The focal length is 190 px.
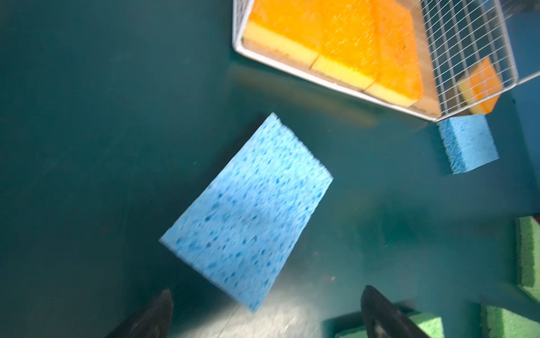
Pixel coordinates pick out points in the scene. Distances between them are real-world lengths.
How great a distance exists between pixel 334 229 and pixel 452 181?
0.761ft

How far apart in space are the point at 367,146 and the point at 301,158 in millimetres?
106

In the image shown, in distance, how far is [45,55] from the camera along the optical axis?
0.380 ft

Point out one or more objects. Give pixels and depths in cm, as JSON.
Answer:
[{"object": "blue sponge", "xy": [247, 210], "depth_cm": 13.3}]

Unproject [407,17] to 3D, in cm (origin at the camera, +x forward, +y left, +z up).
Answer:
(22.7, -17.0, 19.1)

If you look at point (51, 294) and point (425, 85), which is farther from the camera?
point (425, 85)

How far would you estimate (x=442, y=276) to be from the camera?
9.03 inches

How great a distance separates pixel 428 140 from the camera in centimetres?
26.8

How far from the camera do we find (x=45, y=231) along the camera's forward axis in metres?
0.102

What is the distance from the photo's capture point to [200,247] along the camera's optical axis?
0.384 feet

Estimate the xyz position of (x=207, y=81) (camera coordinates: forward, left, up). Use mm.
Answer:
(153, 47, 81)

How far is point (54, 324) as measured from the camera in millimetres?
98

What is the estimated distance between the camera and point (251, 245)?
0.426ft

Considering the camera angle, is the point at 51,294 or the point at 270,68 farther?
the point at 270,68

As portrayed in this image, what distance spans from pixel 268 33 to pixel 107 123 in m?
0.133

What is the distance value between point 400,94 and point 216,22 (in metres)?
0.202

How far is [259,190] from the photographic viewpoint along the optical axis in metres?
0.139

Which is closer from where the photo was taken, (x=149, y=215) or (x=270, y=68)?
(x=149, y=215)
